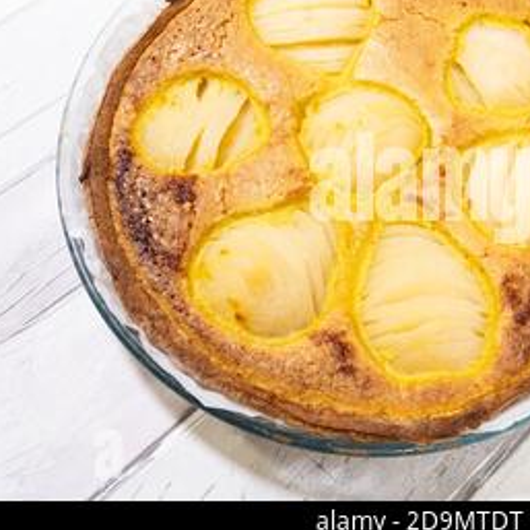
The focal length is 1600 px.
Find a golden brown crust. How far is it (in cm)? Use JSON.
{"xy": [330, 351], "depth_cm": 69.0}
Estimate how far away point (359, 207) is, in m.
0.708
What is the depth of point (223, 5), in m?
0.738
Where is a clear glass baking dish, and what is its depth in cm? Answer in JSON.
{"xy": [229, 409], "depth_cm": 68.4}
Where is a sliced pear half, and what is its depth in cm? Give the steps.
Pixel: (423, 304)
Opposite edges: (390, 225), (452, 372)
Span in the image = √((452 - 390)² + (372 - 225)²) = 160 px
True span ≈ 6.9 cm
Depth = focal length · true span / span in the image = 1600 · 6.9 / 160 = 69.0 cm
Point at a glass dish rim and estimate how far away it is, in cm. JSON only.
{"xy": [260, 421], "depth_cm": 68.4}
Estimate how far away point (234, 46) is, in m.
0.725
